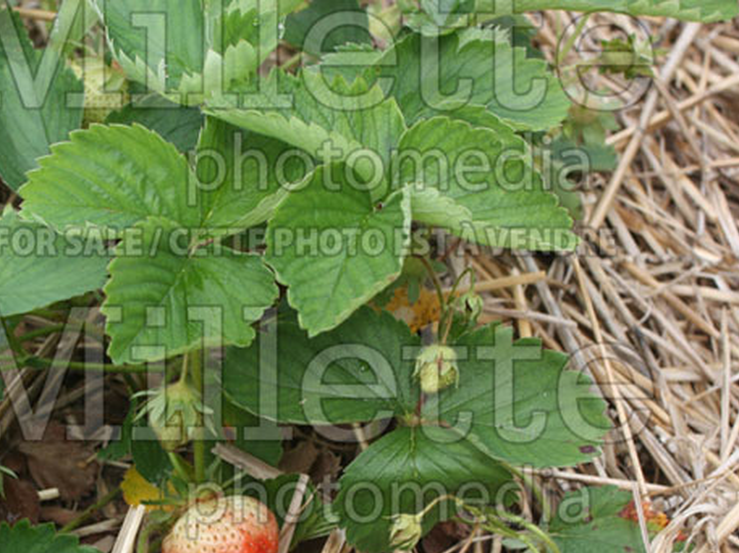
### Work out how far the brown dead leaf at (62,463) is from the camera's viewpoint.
about 22.3 inches

